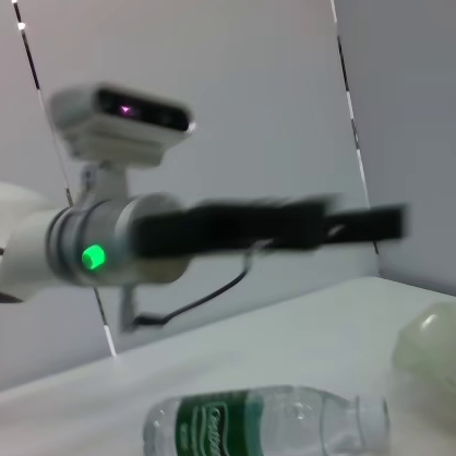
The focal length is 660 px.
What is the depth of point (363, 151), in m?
0.94
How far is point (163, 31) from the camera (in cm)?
83.9
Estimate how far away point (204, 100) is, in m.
0.87
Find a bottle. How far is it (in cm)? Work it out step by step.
Pixel: (249, 433)
Endpoints: (144, 444), (387, 418)
Apparent size = √((387 - 144)² + (444 - 418)²) = 244 px
True size ≈ 17.8 cm
Depth = focal length × true size / apparent size = 660 × 17.8 / 244 = 48.1 cm
